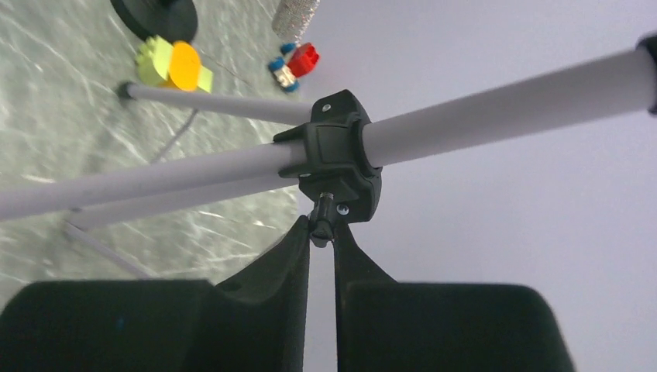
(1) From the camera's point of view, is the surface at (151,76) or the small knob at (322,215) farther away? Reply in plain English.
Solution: Between the small knob at (322,215) and the surface at (151,76), the one lying at greater depth is the surface at (151,76).
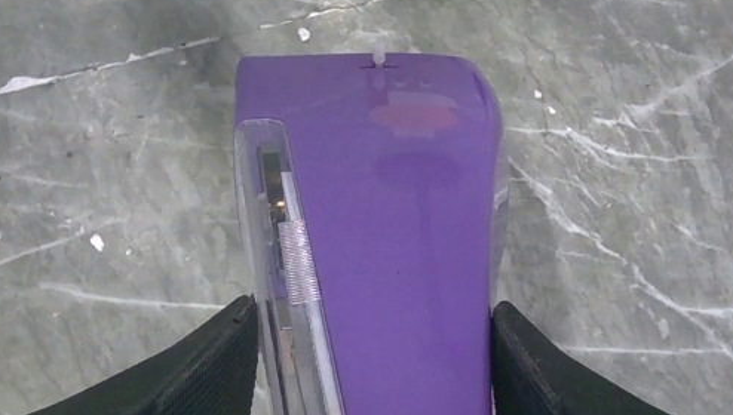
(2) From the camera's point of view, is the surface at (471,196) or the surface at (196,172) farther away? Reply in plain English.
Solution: Between the surface at (196,172) and the surface at (471,196), the one lying at greater depth is the surface at (196,172).
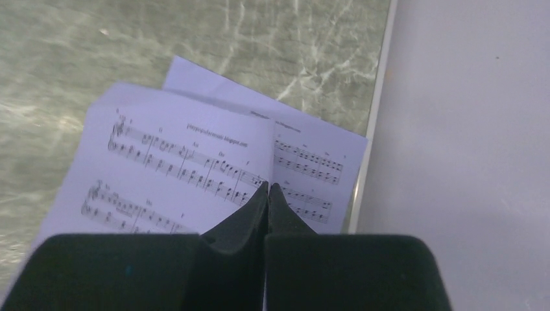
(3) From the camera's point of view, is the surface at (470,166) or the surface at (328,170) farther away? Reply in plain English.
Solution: Between the surface at (328,170) and the surface at (470,166), the one lying at greater depth is the surface at (328,170).
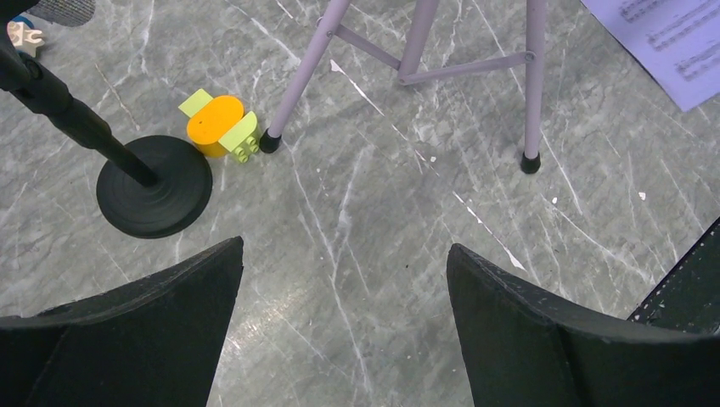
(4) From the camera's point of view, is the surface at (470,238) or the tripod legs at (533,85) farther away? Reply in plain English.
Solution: Between the tripod legs at (533,85) and the surface at (470,238), the one lying at greater depth is the surface at (470,238).
